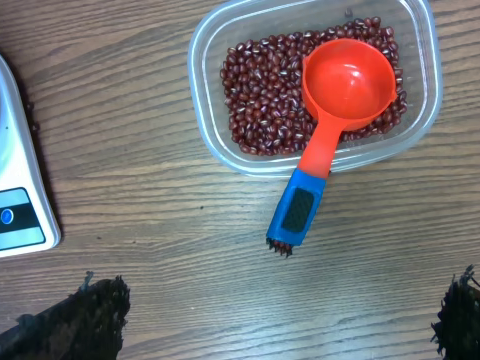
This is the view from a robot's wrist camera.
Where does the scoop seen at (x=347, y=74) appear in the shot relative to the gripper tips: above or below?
above
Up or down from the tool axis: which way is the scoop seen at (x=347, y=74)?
up
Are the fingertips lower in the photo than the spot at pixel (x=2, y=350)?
no
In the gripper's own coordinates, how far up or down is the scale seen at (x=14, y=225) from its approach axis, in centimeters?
down: 9.4
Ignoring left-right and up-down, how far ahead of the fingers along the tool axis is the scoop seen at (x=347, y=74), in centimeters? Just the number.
17.9
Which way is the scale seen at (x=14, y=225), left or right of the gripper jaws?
left
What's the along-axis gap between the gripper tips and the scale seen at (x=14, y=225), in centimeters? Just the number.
18.1
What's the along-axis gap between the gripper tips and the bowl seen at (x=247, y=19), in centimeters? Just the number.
17.0
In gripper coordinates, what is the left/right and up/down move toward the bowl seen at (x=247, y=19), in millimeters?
left: 29, up: 78
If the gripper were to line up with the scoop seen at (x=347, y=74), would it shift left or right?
right
